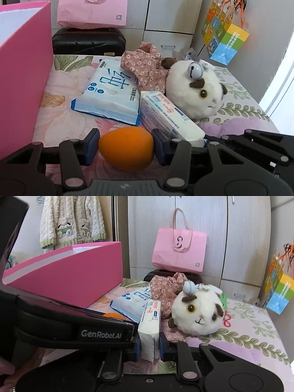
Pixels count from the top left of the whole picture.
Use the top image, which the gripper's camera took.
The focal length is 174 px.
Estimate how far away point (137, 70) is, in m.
0.214
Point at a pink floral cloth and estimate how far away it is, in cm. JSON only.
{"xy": [143, 65], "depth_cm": 21.8}
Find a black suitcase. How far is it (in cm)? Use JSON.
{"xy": [87, 42], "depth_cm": 72.1}
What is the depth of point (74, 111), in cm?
20.8
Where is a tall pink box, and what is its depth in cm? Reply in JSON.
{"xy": [6, 88], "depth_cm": 10.8}
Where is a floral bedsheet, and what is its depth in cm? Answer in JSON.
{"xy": [62, 111], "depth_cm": 20.6}
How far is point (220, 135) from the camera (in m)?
0.171
